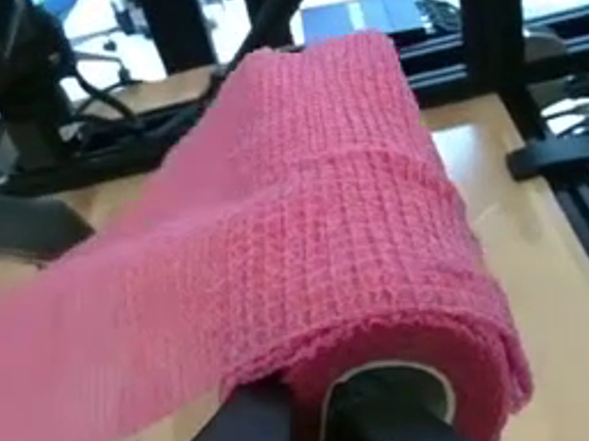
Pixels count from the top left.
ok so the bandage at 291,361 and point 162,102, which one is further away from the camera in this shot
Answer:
The farther one is point 162,102.
